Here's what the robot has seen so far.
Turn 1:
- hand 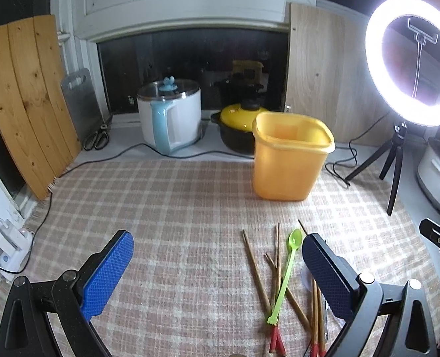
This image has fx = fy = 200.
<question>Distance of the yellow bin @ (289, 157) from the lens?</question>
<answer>It's roughly 12.4 inches from the lens.</answer>
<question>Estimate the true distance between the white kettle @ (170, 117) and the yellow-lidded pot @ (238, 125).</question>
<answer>My estimate is 6.2 inches.</answer>
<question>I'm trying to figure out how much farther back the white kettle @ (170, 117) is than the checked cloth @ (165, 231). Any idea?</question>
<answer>Estimated 4.6 inches.</answer>
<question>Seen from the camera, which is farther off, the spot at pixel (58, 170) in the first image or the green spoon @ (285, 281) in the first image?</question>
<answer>The spot at pixel (58, 170) in the first image is further away.</answer>
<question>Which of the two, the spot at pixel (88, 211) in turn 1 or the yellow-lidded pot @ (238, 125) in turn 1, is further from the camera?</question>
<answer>Looks like the yellow-lidded pot @ (238, 125) in turn 1.</answer>
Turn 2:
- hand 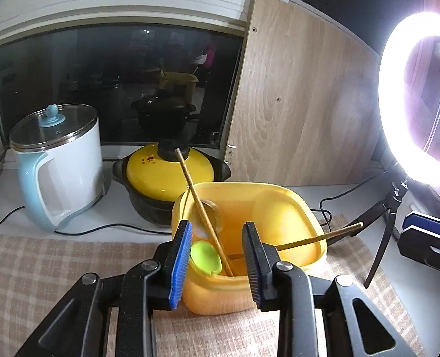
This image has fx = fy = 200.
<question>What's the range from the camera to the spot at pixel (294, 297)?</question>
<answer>Somewhere near 2.3 inches.</answer>
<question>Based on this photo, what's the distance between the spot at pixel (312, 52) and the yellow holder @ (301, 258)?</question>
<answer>Roughly 15.1 inches.</answer>
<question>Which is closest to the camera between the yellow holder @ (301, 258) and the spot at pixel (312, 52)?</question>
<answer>Looks like the yellow holder @ (301, 258).</answer>
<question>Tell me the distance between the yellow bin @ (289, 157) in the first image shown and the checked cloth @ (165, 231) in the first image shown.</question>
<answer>Best guess: 9.5 inches.</answer>
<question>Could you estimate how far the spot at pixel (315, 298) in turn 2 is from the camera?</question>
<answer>Depth: 2.5 inches.</answer>
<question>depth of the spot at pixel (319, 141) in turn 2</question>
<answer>Somewhere near 17.9 inches.</answer>
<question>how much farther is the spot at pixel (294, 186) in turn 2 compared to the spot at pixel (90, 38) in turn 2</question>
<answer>Depth difference is 9.3 inches.</answer>
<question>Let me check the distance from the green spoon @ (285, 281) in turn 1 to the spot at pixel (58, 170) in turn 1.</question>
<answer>My estimate is 22.7 inches.</answer>
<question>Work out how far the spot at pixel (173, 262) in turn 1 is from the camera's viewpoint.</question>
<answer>Its depth is about 11.5 inches.</answer>
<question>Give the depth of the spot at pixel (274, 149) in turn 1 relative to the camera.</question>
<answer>Around 12.2 inches.</answer>
